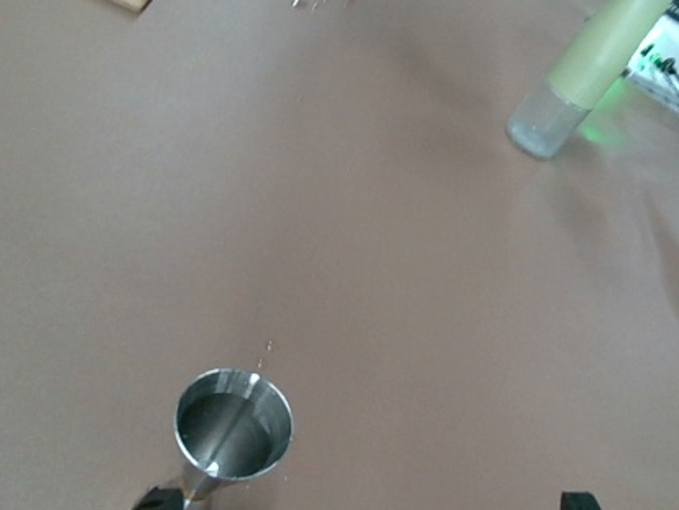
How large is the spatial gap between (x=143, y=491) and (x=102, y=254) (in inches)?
6.08

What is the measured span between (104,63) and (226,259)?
0.206m

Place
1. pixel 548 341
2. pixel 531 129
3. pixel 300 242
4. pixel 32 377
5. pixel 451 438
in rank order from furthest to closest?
1. pixel 531 129
2. pixel 548 341
3. pixel 300 242
4. pixel 451 438
5. pixel 32 377

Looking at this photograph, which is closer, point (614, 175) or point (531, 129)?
point (531, 129)

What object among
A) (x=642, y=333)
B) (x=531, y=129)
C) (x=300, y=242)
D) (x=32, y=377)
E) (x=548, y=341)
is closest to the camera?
(x=32, y=377)

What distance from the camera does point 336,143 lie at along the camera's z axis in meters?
0.599

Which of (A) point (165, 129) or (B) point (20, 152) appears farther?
(A) point (165, 129)

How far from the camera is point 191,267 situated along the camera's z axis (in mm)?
441

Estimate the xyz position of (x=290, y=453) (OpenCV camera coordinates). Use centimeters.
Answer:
(-2.9, 11.8, 38.3)

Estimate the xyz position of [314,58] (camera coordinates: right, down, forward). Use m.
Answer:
(-0.025, -0.207, 0.679)

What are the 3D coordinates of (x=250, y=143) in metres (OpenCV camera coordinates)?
(-0.073, -0.093, 0.547)

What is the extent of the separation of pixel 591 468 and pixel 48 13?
1.850 ft

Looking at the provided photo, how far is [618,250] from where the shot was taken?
0.700 meters

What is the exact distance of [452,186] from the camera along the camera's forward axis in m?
0.638

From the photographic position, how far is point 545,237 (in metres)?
0.650

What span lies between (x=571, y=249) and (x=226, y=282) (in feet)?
1.276

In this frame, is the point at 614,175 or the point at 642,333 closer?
the point at 642,333

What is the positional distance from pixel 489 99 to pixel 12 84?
0.534 metres

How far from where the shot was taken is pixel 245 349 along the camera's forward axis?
41.7 cm

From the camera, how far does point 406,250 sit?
0.544 meters

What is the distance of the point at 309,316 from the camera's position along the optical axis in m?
0.455

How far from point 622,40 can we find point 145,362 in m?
0.566

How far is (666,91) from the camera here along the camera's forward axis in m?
1.116
